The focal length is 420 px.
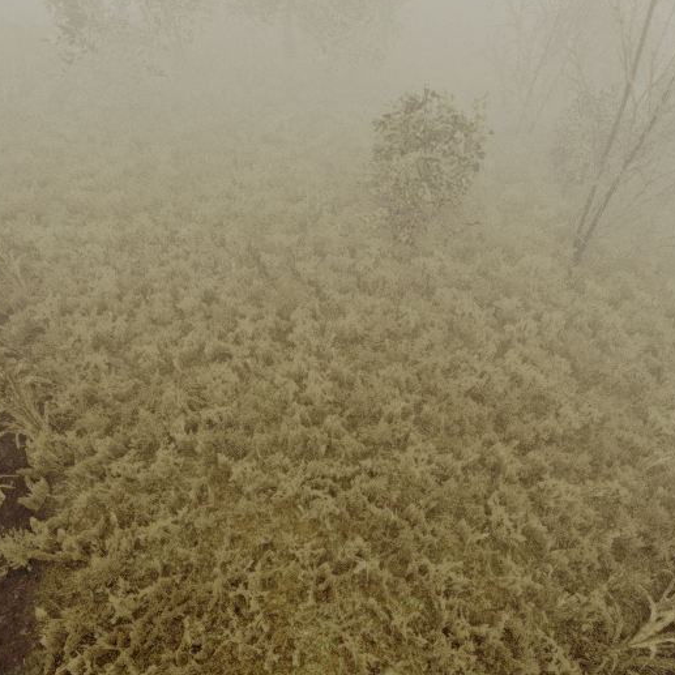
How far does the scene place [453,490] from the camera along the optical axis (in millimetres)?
5643

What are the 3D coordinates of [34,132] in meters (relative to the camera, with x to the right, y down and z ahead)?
(-8.82, -5.99, 12.76)

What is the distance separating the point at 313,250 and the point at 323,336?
271 centimetres

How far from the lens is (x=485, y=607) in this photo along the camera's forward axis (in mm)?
5137

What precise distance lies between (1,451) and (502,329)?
29.0ft

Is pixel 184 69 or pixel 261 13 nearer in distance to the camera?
pixel 261 13

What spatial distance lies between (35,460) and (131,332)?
2845 mm

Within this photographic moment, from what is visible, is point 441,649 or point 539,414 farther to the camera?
point 539,414

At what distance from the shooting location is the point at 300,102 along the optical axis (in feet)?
54.4

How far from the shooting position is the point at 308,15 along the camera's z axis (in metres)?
15.6

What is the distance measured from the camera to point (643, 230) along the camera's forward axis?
1111cm

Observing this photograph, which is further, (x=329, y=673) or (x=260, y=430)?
(x=260, y=430)

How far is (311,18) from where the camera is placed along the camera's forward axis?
1563 centimetres

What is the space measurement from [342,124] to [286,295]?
884 cm

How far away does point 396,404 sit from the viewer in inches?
267

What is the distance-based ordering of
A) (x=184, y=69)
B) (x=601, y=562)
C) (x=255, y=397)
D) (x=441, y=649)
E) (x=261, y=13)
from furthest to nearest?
(x=184, y=69) > (x=261, y=13) > (x=255, y=397) > (x=601, y=562) > (x=441, y=649)

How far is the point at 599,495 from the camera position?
5.94 meters

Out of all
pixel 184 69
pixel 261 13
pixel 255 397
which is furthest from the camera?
pixel 184 69

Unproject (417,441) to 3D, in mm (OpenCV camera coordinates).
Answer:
(1266, 1649, 6510)

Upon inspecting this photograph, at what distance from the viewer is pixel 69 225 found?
9.99 metres

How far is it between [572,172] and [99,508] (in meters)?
14.5

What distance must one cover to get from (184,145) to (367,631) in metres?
12.9

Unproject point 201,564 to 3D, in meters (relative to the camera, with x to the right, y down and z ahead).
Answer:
(-1.70, 2.87, 5.35)
